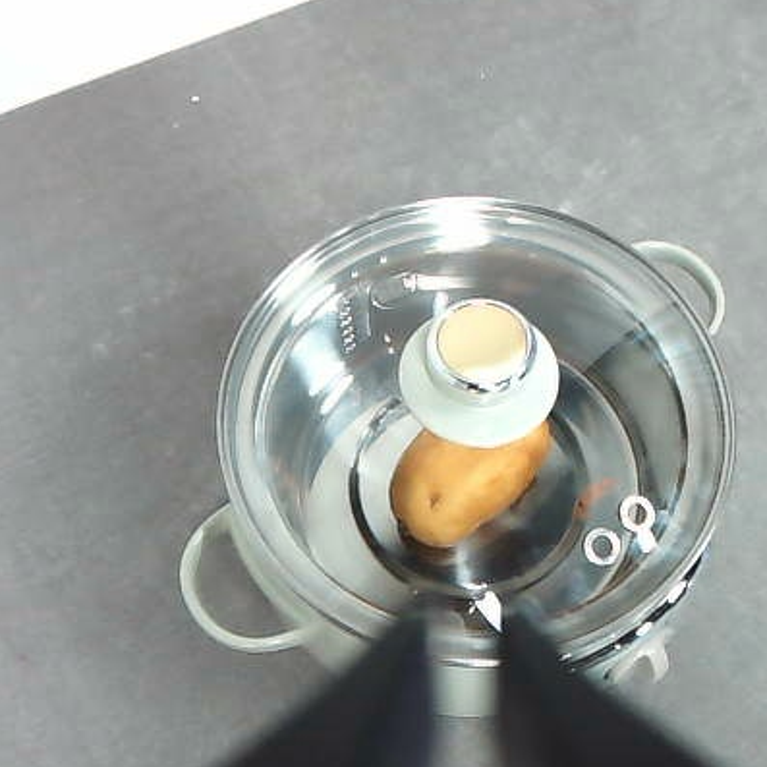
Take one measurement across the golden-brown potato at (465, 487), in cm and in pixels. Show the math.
True size ≈ 7.2 cm
Opposite edges: (390, 492), (532, 483)
Size in the image = sqrt((532 - 390)^2 + (492 - 483)^2) = 142 px
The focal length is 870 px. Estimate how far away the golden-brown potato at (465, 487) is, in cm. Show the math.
Distance = focal length * true size / size in the image = 870 * 7.2 / 142 = 44.1 cm
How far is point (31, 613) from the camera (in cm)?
50.4
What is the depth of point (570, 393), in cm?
50.5
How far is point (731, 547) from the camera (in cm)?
52.9
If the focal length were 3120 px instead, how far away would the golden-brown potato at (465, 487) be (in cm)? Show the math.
Distance = focal length * true size / size in the image = 3120 * 7.2 / 142 = 158.2 cm
